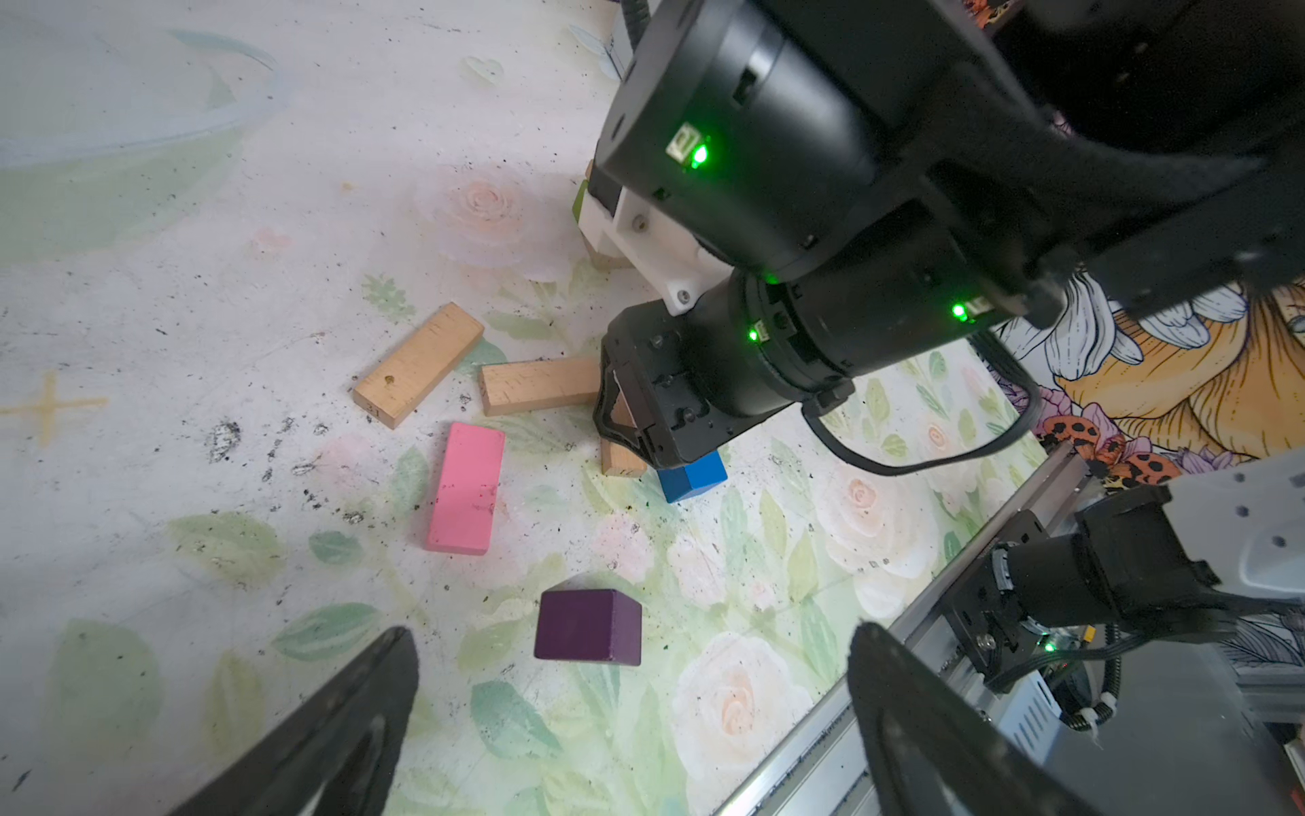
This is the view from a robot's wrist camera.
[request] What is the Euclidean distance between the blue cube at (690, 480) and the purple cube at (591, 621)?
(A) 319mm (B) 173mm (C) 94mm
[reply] C
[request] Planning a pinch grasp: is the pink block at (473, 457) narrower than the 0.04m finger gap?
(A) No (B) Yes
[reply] B
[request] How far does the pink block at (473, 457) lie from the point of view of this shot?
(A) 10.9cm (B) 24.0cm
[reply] B
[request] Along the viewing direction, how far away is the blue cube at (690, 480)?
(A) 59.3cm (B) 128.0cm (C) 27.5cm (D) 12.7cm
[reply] C
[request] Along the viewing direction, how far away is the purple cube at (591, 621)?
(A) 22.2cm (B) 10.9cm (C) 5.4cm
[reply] A
